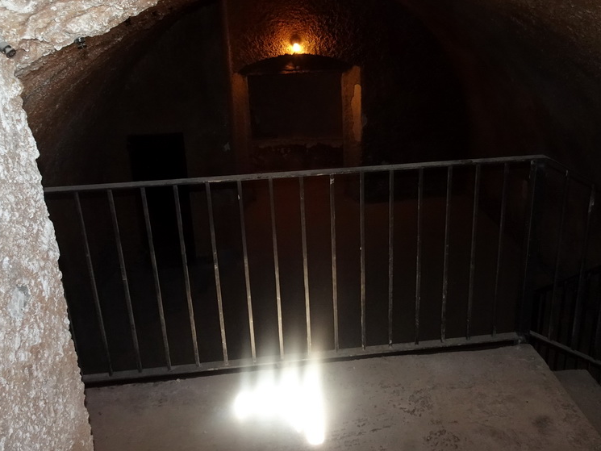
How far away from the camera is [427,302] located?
5.45 meters

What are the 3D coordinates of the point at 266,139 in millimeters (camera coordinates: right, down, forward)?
(-644, -1667, 10538)

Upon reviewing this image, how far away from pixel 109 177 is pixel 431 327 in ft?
11.2

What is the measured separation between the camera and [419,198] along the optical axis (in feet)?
8.60

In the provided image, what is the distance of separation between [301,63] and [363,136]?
1.53m

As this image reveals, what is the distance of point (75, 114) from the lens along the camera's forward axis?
381cm

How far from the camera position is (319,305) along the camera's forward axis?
17.8ft

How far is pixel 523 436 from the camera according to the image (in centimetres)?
239

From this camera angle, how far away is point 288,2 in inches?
283

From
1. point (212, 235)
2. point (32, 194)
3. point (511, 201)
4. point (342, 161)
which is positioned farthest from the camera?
point (342, 161)

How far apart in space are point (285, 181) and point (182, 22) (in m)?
4.03

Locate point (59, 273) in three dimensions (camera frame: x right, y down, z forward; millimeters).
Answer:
(-719, 143, 1684)

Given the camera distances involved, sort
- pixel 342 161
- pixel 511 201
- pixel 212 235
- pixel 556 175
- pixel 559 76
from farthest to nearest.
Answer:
pixel 342 161
pixel 511 201
pixel 556 175
pixel 559 76
pixel 212 235

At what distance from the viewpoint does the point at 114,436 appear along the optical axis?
2.58 m

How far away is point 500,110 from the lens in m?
6.41

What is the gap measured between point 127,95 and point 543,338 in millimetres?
4171

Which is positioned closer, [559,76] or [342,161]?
[559,76]

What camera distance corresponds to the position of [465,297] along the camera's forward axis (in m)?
5.51

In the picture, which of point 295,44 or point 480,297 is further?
point 295,44

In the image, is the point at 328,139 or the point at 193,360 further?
the point at 328,139

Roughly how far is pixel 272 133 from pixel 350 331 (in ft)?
21.9

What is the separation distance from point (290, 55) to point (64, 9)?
6358 millimetres

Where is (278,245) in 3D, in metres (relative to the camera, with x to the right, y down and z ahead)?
(-0.26, 0.24, 6.68)
